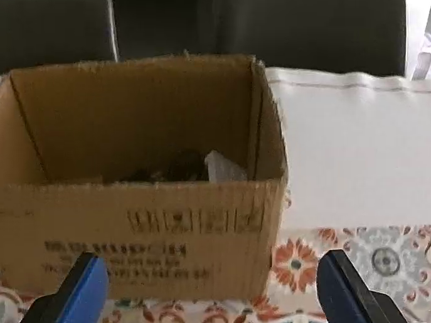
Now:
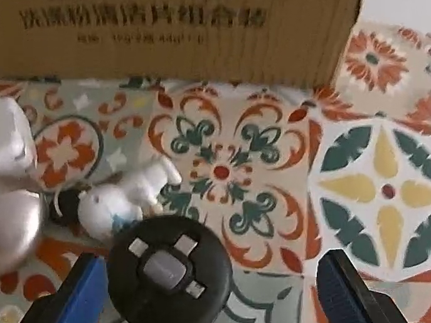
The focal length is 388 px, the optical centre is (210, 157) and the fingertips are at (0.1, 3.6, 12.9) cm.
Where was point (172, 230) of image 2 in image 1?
out of view
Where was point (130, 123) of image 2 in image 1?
out of view
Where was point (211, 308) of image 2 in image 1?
out of view
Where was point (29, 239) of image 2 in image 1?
out of view
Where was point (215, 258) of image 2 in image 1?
out of view
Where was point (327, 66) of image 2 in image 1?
[256, 289]
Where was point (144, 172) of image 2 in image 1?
out of view
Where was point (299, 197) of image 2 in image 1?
out of view
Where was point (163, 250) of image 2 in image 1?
out of view
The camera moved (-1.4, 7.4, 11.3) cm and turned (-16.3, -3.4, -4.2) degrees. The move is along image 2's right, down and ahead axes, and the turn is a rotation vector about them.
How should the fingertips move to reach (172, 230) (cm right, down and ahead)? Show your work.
In image 1: out of view, so can't triangulate
Estimated depth ≈ 16.2 cm
Right of the camera = (x - centre x) × depth / focal length = (172 - 210) × 16.2 / 388 = -1.6 cm
Down from the camera = (y - centre y) × depth / focal length = (230 - 157) × 16.2 / 388 = 3.0 cm
Offset = (right, down, depth) - fingertips = (-1.6, 3.0, 16.2) - (0.1, 3.6, 12.9) = (-1.7, -0.6, 3.3) cm
Between the fingers? no
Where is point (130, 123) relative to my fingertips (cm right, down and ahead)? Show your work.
In image 1: out of view, so can't triangulate
Estimated depth ≈ 22.1 cm
Right of the camera ≈ -4.7 cm
Down from the camera ≈ -2.0 cm
Offset = (right, down, depth) - fingertips = (-4.7, -2.0, 22.1) - (0.1, 3.6, 12.9) = (-4.8, -5.6, 9.2) cm
Between the fingers? no
